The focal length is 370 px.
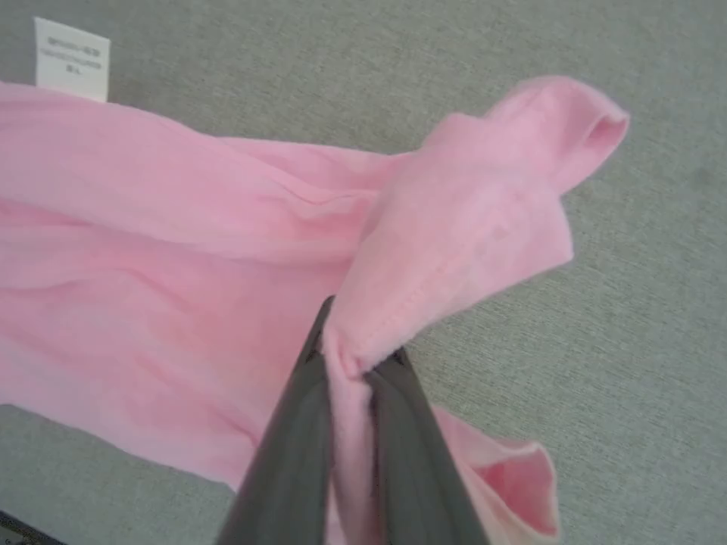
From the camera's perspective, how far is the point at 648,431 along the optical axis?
0.171 meters

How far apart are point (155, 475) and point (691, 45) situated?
0.342 m

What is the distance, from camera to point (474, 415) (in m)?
0.166

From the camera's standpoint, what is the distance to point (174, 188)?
153 mm

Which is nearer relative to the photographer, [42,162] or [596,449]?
[42,162]

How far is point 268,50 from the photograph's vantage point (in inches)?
6.78

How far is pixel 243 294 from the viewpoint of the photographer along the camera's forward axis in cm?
15.8

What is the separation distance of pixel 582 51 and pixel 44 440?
31.9 centimetres

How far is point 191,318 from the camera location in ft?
0.517

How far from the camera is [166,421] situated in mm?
154

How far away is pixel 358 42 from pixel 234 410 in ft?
0.581

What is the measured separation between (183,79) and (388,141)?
100 mm

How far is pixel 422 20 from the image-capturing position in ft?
0.596

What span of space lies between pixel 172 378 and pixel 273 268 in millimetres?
65

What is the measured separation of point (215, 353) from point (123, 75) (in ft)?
0.448

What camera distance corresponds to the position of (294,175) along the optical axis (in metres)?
0.159

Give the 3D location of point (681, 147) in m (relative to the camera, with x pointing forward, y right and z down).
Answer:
(0.187, 0.155, -0.061)

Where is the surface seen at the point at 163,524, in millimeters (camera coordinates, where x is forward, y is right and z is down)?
(162, -91, 115)

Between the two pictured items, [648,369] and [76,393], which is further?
[648,369]

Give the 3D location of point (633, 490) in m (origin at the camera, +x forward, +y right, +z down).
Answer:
(0.170, 0.120, 0.097)

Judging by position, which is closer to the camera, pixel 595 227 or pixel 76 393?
pixel 76 393
